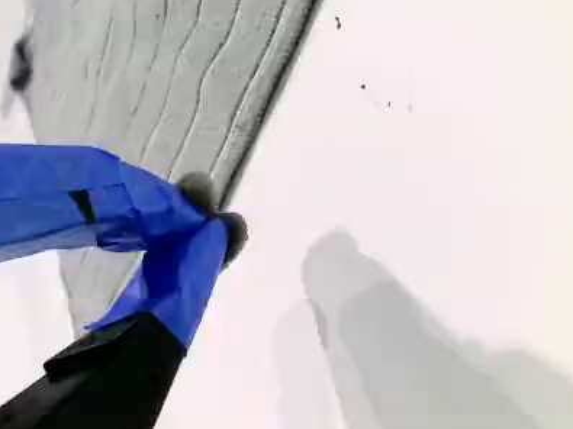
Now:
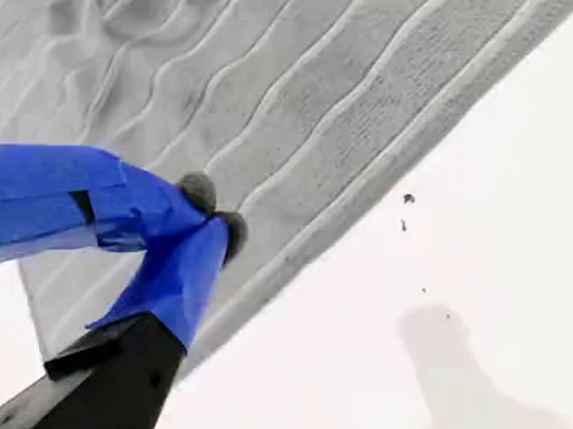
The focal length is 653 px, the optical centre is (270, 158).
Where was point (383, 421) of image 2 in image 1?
[342, 269]
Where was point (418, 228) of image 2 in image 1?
[351, 18]
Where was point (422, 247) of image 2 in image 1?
[357, 36]
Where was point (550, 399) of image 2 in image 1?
[516, 149]
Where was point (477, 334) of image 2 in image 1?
[423, 108]
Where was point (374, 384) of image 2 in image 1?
[329, 228]
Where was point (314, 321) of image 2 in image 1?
[268, 182]
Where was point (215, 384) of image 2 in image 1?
hidden
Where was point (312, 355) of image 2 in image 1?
[271, 223]
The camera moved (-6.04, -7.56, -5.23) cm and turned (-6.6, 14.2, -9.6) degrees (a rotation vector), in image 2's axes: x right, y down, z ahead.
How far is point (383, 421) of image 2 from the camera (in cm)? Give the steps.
In image 1: (342, 269)
Lens distortion: small
Corrected for the turn = (342, 269) rotated by (6.6, -14.2, 9.6) degrees = (167, 190)
Parallax in y = 190 - 421 = -231 px
Pixels from centre = 190 - 158 = 32 px
Depth = (focal length * move down - pixels from centre * move ahead) / parallax = (653 * (-7.56) - 32 * (-5.23)) / (-231) = (-4936.68 - (-167.36)) / (-231) = -4769.32 / (-231) = 20.6 cm
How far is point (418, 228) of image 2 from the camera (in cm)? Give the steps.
In image 1: (351, 18)
Lens distortion: small
Corrected for the turn = (351, 18) rotated by (6.6, -14.2, 9.6) degrees = (218, -60)
Parallax in y = -60 - 228 = -288 px
Pixels from centre = -60 - 158 = -218 px
Depth = (focal length * move down - pixels from centre * move ahead) / parallax = (653 * (-7.56) - (-218) * (-5.23)) / (-288) = (-4936.68 - 1140.14) / (-288) = -6076.82 / (-288) = 21.1 cm
